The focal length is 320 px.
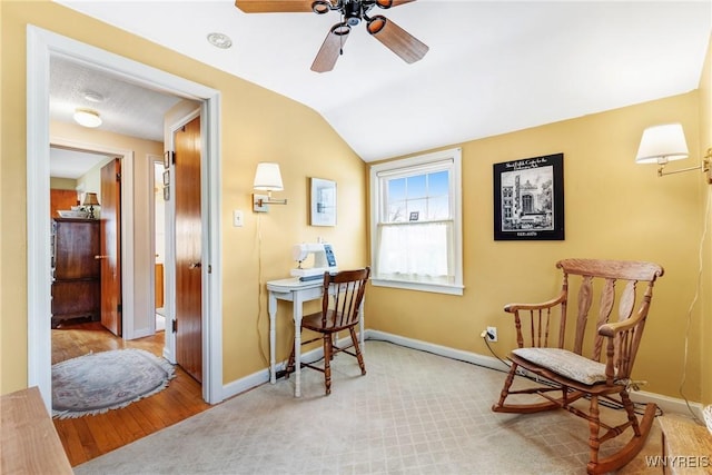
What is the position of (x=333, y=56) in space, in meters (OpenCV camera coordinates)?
(-0.12, -0.93, 1.66)

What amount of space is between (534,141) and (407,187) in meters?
1.21

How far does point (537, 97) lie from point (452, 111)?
0.61m

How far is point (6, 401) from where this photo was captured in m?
0.93

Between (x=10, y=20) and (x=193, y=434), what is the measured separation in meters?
2.25

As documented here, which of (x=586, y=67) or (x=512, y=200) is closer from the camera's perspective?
(x=586, y=67)

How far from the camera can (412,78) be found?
8.04 ft

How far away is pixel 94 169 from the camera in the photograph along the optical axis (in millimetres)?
4891

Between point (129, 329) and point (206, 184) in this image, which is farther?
point (129, 329)

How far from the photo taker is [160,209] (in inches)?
222

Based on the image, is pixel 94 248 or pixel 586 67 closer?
pixel 586 67

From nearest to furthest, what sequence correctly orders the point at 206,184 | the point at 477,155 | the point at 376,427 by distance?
the point at 376,427 < the point at 206,184 < the point at 477,155

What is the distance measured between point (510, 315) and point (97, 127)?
435 centimetres

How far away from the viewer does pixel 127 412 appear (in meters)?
2.11

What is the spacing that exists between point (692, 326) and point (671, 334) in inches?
4.4

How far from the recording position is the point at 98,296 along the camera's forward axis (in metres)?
4.49

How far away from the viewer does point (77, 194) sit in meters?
5.86

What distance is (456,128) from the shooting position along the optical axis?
2775 millimetres

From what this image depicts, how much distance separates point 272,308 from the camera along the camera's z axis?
2.50 meters

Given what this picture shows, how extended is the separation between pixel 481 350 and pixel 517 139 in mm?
1778

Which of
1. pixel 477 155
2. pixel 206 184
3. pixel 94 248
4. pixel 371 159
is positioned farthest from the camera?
pixel 94 248

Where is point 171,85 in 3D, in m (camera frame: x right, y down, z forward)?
(-1.14, -0.95, 2.02)

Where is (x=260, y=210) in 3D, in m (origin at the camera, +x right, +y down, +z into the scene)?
(-0.73, -0.21, 2.50)
